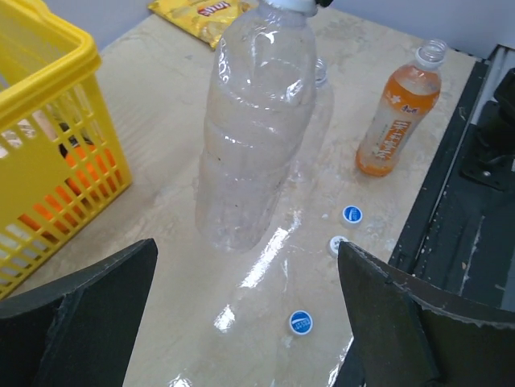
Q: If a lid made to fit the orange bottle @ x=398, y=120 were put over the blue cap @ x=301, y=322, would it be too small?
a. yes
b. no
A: b
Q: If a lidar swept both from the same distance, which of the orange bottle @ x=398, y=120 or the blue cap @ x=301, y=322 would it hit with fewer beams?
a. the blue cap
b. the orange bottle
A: a
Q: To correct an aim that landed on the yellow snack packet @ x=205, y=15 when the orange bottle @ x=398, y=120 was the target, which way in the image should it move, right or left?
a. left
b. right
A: b
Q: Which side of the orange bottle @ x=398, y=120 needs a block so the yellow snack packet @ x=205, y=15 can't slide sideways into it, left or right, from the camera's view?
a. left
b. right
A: a
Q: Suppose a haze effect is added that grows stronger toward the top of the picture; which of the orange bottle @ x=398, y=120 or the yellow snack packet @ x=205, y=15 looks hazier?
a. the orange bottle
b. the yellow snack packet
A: b
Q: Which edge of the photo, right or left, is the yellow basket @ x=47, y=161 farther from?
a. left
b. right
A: b
